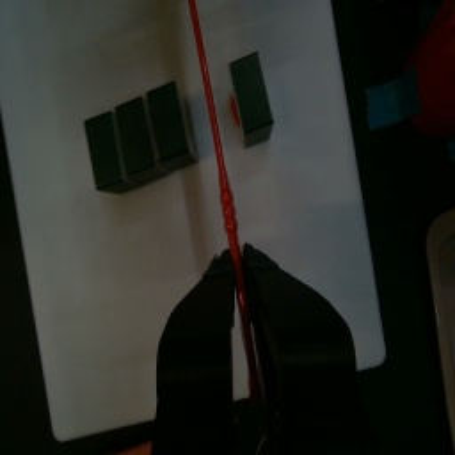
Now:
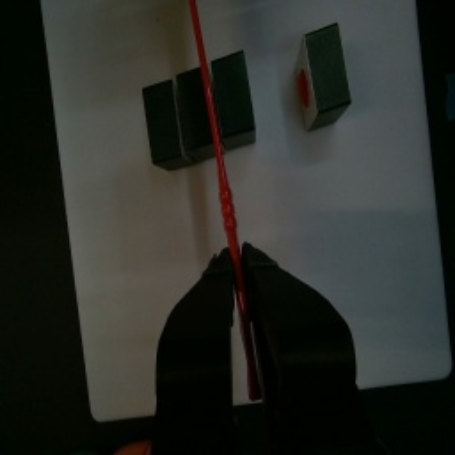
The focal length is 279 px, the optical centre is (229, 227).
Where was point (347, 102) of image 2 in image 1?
[270, 122]
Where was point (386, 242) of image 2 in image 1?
[321, 243]
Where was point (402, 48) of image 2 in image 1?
[323, 70]
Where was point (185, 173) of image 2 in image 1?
[135, 195]
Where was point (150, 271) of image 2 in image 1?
[106, 289]
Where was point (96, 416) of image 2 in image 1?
[59, 436]
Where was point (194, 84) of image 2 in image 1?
[131, 114]
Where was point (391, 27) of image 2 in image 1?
[313, 52]
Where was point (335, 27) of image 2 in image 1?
[255, 55]
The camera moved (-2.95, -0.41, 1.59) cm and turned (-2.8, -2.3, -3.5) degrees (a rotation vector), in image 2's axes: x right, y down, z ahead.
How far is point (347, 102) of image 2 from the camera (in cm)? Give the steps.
Same point in image 1: (270, 122)
Lens distortion: small, but non-square pixels can throw off triangulation
Depth by eye ~ 15.2 cm
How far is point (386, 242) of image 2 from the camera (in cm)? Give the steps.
Same point in image 1: (321, 243)
Lens distortion: small
Corrected for the turn = (321, 243) rotated by (2.8, 2.3, 3.5) degrees = (333, 235)
Parallax in x = 333 - 386 = -53 px
Pixels from centre = 333 - 229 = 104 px
Depth = (focal length * move right - pixels from centre * move ahead) / parallax = (279 * (-2.95) - 104 * 1.59) / (-53) = (-823.05 - 165.36) / (-53) = -988.41 / (-53) = 18.6 cm
